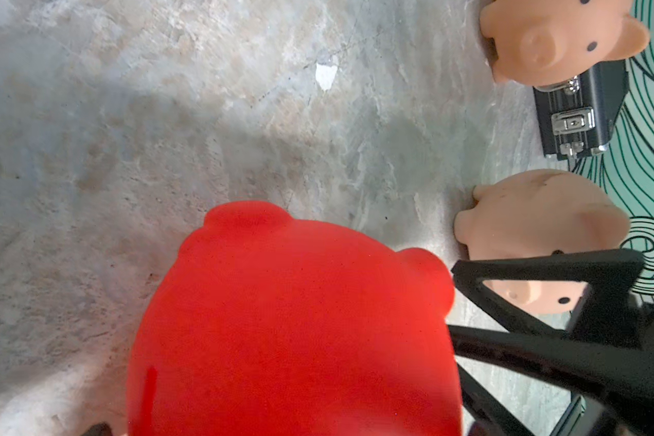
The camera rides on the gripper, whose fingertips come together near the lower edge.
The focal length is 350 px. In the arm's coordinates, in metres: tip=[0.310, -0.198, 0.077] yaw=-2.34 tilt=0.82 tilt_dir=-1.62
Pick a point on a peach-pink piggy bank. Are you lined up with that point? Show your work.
Peach-pink piggy bank: pixel (558, 21)
Going straight down, the gripper lands at: (184, 367)
Gap right in the picture ≈ 0.294 m
Gap up in the picture ≈ 0.224 m
Picture right, in the arm's axes = (cos(yaw), sin(yaw)) = (cos(-2.34), sin(-2.34)) = (-0.696, -0.718)
Picture up, in the arm's axes = (-sin(yaw), cos(yaw)) = (0.718, -0.696)
Move = gap right × picture right + gap up × picture up = 0.294 × (-0.696, -0.718) + 0.224 × (0.718, -0.696) = (-0.044, -0.367) m
Goal = tip + move = (0.310, -0.198) + (-0.044, -0.367) = (0.266, -0.565) m
Distance to move = √((-0.044)² + (-0.367)²) = 0.370 m
Lined up (within 0.02 m)? 0.370 ≥ 0.02, so no
